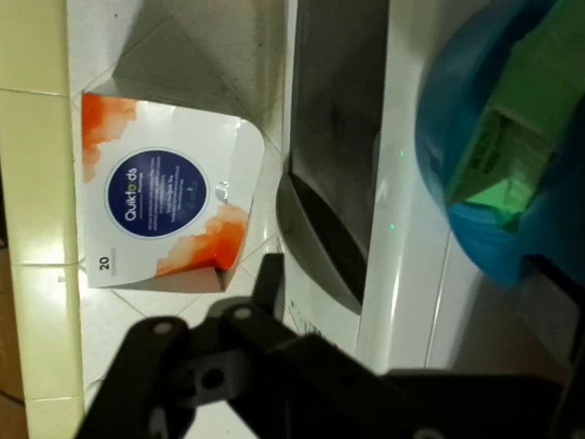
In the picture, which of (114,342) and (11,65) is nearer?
(11,65)

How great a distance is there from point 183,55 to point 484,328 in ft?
1.05

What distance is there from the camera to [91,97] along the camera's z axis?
0.888 ft

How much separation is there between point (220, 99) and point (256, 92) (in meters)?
0.03

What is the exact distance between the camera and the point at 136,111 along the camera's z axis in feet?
0.93

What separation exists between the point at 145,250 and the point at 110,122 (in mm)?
94

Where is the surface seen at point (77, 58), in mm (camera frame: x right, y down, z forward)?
(-174, -131, 375)

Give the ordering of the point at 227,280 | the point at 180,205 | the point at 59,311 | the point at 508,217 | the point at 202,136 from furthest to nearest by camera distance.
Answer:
the point at 59,311
the point at 227,280
the point at 180,205
the point at 202,136
the point at 508,217

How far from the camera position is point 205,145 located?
303mm

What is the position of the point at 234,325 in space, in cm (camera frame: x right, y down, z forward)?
(-1.4, 2.6, 11.1)

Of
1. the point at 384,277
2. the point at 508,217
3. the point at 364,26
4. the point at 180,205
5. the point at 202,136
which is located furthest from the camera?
the point at 364,26

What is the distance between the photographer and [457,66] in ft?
0.51

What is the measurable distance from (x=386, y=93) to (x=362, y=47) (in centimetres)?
24.0

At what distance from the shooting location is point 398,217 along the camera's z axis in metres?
0.20

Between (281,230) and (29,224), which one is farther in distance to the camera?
(29,224)

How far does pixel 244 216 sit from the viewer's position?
0.33m

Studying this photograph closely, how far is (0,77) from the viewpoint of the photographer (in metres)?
0.37

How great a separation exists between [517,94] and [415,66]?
0.162 ft

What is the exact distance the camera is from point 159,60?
1.276ft

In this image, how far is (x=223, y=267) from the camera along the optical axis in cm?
35.7

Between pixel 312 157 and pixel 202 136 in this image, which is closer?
pixel 202 136

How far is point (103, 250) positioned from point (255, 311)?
225mm

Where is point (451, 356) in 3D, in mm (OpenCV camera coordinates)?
(87, 75, 241)
